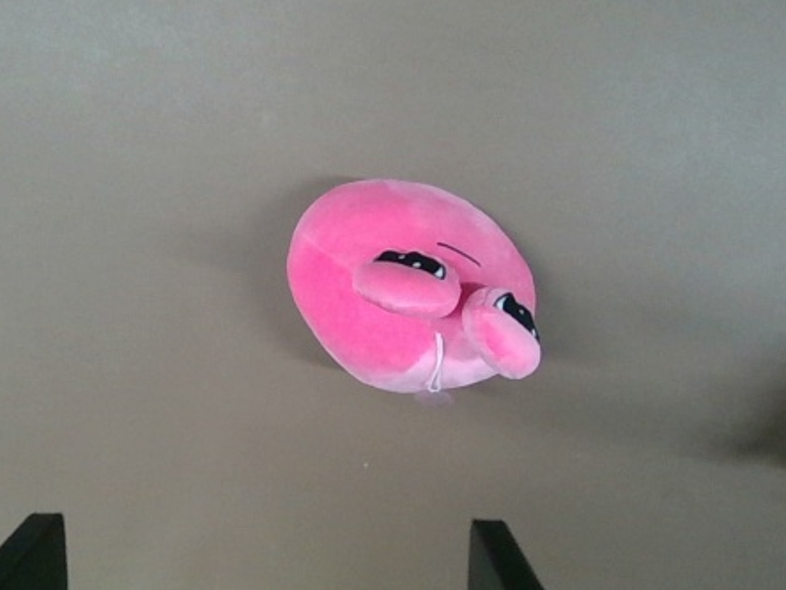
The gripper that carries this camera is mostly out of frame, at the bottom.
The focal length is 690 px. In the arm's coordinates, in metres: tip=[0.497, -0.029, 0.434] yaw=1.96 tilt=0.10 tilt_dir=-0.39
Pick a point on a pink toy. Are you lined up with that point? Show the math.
Pink toy: at (411, 289)
Where the gripper would land: (329, 316)
Error right in the picture ~ 0.052 m
Error up in the picture ~ 0.030 m
Picture right, in the arm's axes = (cos(yaw), sin(yaw)) = (cos(1.96), sin(1.96)) = (-0.379, 0.925)
Picture up, in the arm's axes = (-sin(yaw), cos(yaw)) = (-0.925, -0.379)
Move = error right * picture right + error up * picture up = 0.052 * (-0.379, 0.925) + 0.030 * (-0.925, -0.379) = (-0.047, 0.037) m
Target = tip + move = (0.497, -0.029) + (-0.047, 0.037) = (0.450, 0.008) m
Distance to move = sqrt((-0.047)**2 + 0.037**2) = 0.060 m
Lined up (within 0.02 m)? 0.060 >= 0.02, so no
